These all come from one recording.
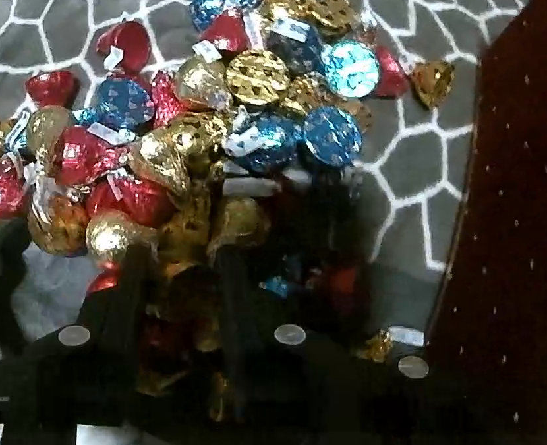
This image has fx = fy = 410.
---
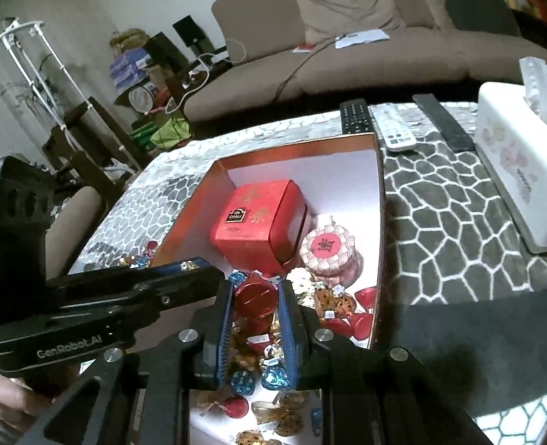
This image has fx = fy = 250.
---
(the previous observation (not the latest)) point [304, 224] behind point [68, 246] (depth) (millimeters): 25
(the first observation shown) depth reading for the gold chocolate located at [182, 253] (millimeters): 133
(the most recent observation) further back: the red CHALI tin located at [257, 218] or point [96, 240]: point [96, 240]
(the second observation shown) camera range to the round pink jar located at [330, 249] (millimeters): 189
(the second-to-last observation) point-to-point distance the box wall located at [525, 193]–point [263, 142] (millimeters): 91
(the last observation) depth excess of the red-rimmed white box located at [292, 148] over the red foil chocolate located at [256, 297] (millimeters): 98
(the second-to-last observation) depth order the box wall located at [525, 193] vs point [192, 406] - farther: point [192, 406]
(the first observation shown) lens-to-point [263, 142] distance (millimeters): 133
